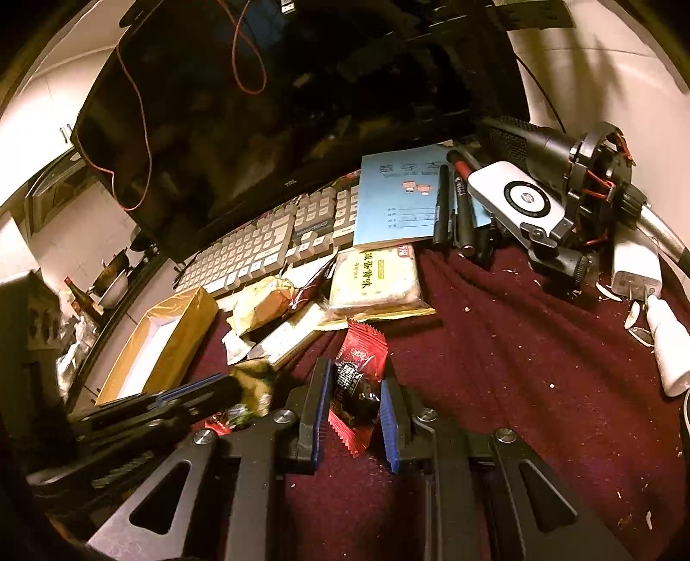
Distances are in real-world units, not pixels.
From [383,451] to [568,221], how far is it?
17.0cm

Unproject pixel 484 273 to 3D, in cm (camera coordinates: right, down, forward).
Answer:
(8.9, -1.6, 16.1)

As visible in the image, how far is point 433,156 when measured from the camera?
27.9cm

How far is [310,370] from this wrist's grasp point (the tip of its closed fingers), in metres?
0.068

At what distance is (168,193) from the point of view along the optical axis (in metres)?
0.366

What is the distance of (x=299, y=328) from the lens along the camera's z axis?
0.712 ft

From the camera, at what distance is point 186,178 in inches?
13.55

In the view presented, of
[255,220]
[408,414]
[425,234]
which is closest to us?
[408,414]

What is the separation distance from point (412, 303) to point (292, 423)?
11.9 cm

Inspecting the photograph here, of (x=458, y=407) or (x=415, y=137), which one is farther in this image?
(x=415, y=137)

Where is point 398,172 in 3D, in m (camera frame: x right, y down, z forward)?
(0.053, -0.141, 0.277)

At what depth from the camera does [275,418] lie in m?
0.077

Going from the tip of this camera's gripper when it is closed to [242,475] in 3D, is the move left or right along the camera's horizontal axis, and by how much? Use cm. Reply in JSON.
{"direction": "left", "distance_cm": 2.9}

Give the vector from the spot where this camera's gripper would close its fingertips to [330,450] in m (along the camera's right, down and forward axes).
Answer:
(-0.014, 0.053, 0.008)

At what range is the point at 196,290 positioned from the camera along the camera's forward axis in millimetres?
323

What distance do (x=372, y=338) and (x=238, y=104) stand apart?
341 millimetres

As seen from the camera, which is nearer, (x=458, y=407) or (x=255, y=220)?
(x=458, y=407)

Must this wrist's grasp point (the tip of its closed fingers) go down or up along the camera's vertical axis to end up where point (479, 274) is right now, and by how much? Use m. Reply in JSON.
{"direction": "up", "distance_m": 0.051}

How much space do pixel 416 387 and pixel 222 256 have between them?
36.8 centimetres

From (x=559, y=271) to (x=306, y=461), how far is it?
0.148m

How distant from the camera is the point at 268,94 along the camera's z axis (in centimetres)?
25.0

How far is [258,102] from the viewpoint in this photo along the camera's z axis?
0.258 metres

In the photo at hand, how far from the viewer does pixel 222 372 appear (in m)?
0.238

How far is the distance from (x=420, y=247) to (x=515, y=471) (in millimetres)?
195

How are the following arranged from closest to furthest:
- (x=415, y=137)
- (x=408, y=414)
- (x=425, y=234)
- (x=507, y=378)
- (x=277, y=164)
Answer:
(x=408, y=414), (x=507, y=378), (x=425, y=234), (x=415, y=137), (x=277, y=164)

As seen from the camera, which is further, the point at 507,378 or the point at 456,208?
the point at 456,208

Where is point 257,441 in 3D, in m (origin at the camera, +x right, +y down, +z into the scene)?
(-0.027, 0.042, 0.066)
